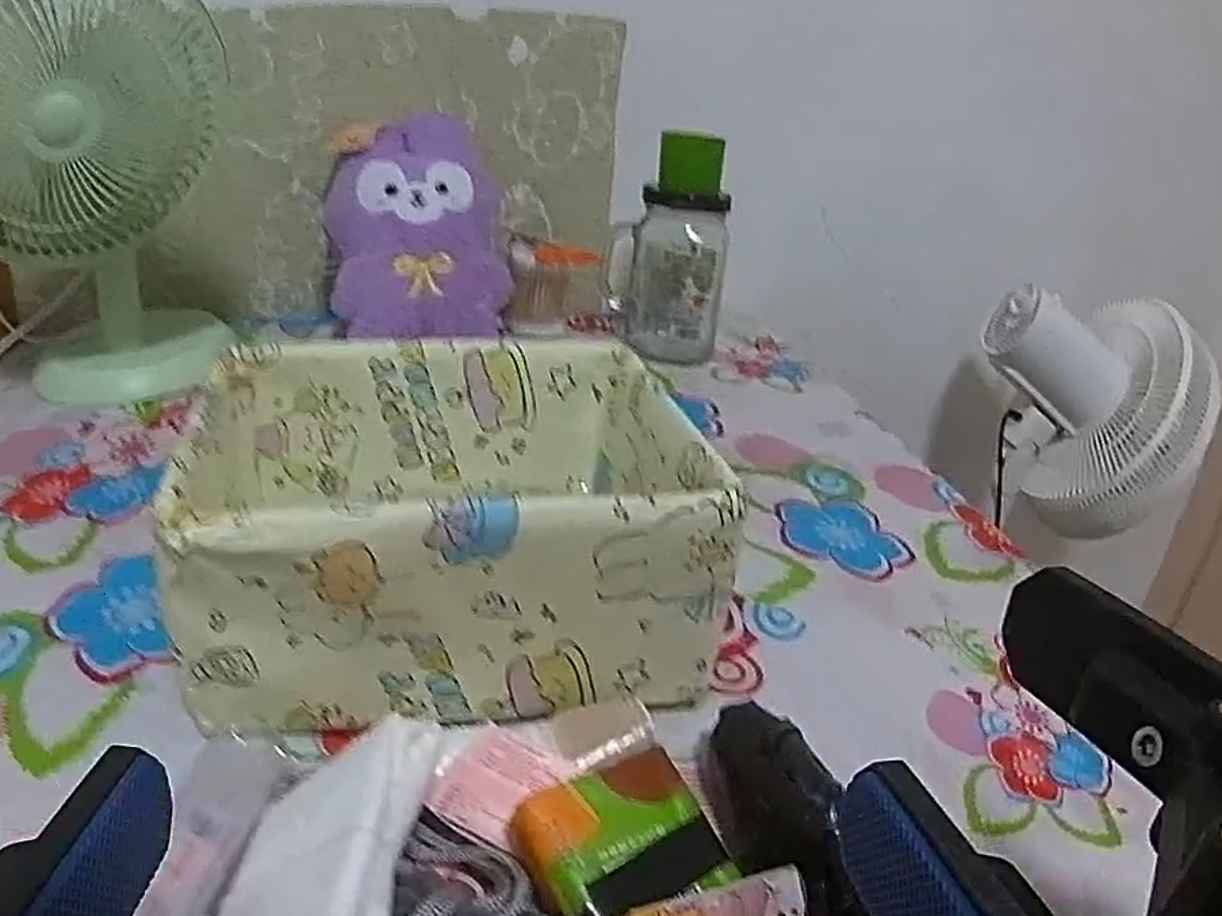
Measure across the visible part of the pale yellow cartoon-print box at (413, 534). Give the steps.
Real span ≈ 18.8 cm
Opposite edges: (157, 539), (739, 529)
Span in the image = √((739 - 157)² + (539 - 529)²) = 582 px
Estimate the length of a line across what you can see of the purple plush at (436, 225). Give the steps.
Real span ≈ 13.2 cm
Opposite edges: (329, 236), (496, 220)
Span in the image = √((496 - 329)² + (236 - 220)²) = 168 px
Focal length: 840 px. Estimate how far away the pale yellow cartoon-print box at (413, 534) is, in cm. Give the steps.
Distance = focal length × real span / span in the image = 840 × 18.8 / 582 = 27.1 cm
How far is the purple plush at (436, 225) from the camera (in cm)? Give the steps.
Distance = focal length × real span / span in the image = 840 × 13.2 / 168 = 66.0 cm
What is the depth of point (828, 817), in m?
0.220
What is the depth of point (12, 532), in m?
0.406
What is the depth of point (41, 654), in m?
0.324
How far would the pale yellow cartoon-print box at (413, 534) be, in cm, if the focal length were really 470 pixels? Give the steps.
Distance = focal length × real span / span in the image = 470 × 18.8 / 582 = 15.2 cm
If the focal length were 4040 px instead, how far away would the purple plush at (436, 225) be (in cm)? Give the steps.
Distance = focal length × real span / span in the image = 4040 × 13.2 / 168 = 317.4 cm
